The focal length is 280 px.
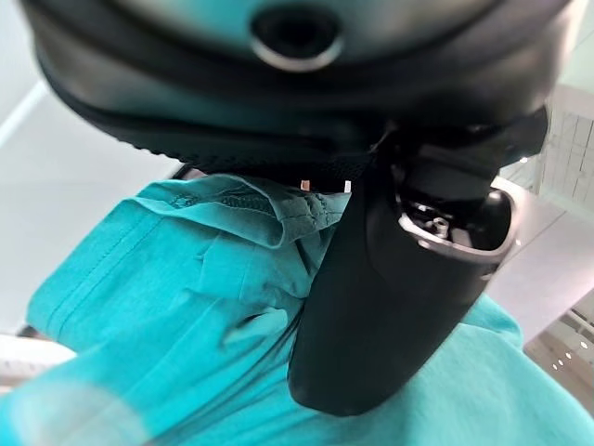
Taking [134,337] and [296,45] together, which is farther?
[134,337]

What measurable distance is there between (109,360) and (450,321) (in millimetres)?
111

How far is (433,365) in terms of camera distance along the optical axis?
0.102m

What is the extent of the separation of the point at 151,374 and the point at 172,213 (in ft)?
0.182

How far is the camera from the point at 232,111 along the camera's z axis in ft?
0.182

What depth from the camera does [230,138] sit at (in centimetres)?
6.5

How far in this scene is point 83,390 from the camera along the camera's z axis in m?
0.097

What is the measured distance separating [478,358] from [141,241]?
5.20 inches

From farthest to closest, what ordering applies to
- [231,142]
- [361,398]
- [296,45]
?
[361,398]
[231,142]
[296,45]

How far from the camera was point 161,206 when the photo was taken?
10.6 cm

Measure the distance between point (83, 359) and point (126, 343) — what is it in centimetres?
1.6

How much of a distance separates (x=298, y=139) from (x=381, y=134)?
1.9 centimetres

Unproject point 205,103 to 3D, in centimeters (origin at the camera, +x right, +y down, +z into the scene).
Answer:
(-2.0, -2.5, 5.4)

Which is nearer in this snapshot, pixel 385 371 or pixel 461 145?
pixel 461 145

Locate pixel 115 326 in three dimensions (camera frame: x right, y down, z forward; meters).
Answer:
(-0.070, 0.033, 0.101)

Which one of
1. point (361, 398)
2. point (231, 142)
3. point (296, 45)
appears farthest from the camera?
point (361, 398)

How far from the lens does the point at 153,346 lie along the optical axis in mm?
99

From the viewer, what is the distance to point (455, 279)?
0.219ft

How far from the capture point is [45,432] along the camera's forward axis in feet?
0.315

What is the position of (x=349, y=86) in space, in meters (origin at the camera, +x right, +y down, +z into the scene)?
(0.007, -0.026, 0.050)

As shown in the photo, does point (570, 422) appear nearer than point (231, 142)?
No

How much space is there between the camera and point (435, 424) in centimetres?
8.8

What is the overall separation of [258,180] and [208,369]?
65 millimetres
